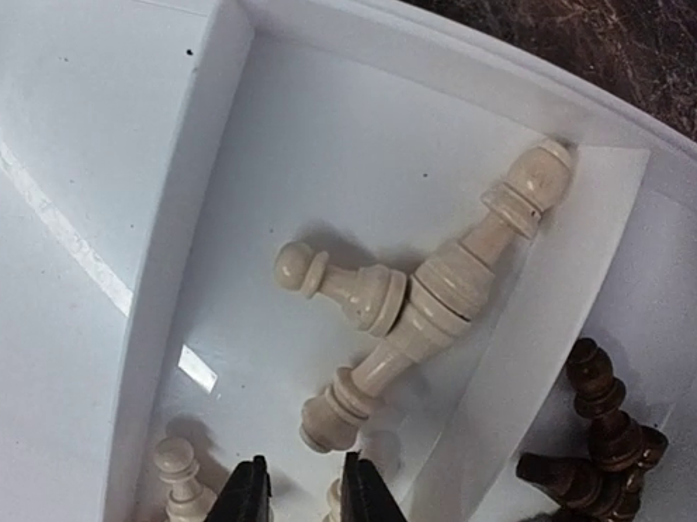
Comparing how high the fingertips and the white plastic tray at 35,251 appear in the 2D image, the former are lower.
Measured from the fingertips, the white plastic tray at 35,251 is 9 cm away.
